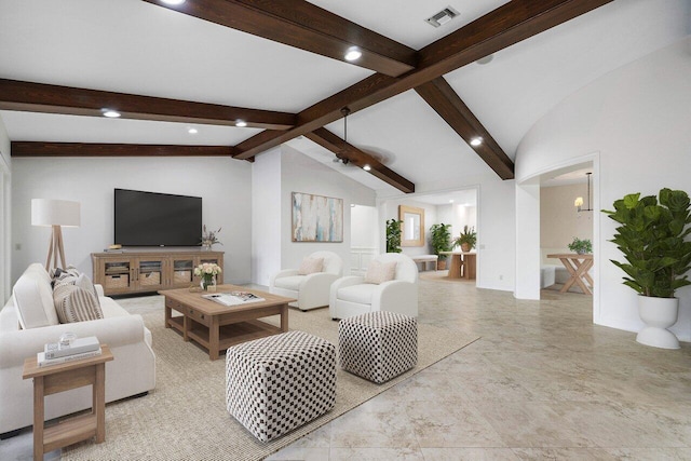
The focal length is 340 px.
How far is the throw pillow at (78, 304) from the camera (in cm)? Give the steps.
Opposite edges: (54, 303), (100, 303)
True size ≈ 29.5 cm
Size in the image = 100 − 54 = 46 px
Distance = focal length × true size / size in the image = 340 × 29.5 / 46 = 218.0 cm
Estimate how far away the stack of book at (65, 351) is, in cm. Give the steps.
Opposite edges: (36, 357), (99, 343)
True size ≈ 32.4 cm
Size in the image = √((99 − 36)² + (357 − 343)²) = 65 px
Distance = focal length × true size / size in the image = 340 × 32.4 / 65 = 169.5 cm
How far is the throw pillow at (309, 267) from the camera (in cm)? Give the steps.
Opposite edges: (300, 266), (323, 266)
True size ≈ 35.3 cm
Size in the image = 323 − 300 = 23 px
Distance = focal length × true size / size in the image = 340 × 35.3 / 23 = 521.8 cm
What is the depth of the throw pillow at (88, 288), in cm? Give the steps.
Opposite edges: (75, 281), (99, 300)
True size ≈ 24.2 cm
Size in the image = √((99 − 75)² + (300 − 281)²) = 31 px
Distance = focal length × true size / size in the image = 340 × 24.2 / 31 = 265.4 cm
